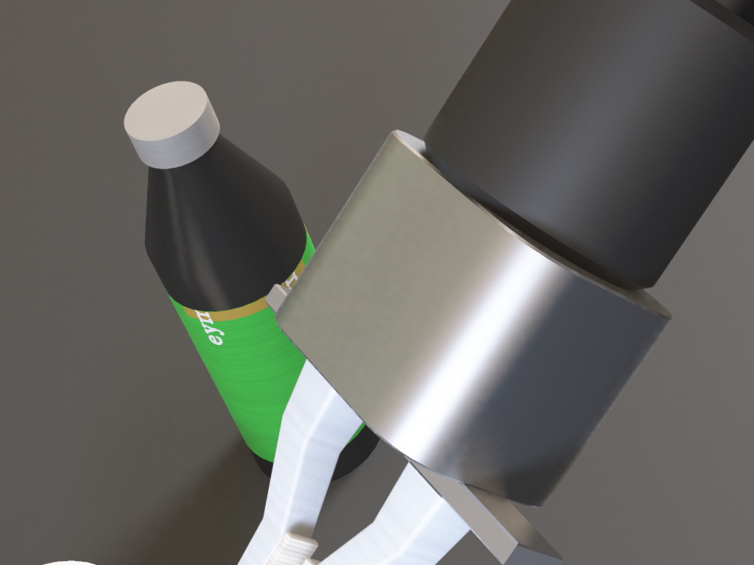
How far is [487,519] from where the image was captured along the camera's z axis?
385mm

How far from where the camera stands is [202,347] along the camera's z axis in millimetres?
658

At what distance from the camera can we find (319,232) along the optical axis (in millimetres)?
808

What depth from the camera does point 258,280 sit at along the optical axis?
62.7 cm

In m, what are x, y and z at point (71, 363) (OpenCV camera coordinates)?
(-0.137, 0.036, 0.794)

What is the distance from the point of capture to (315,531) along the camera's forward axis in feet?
2.26

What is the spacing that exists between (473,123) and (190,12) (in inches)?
23.23

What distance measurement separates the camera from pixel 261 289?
2.067 feet

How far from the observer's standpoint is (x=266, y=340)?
0.65 m

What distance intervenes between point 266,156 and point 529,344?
48.7cm

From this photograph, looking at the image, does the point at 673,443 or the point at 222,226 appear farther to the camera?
the point at 673,443

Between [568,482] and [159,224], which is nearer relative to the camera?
[159,224]

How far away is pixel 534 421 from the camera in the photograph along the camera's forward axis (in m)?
0.39

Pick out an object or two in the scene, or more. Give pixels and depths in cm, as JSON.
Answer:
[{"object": "bottle", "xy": [226, 260], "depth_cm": 61.9}]

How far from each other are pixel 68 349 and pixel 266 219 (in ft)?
0.69

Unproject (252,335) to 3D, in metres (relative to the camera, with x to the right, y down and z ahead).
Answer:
(-0.045, 0.019, 0.643)

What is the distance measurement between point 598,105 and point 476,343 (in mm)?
57

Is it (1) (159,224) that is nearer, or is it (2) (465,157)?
(2) (465,157)
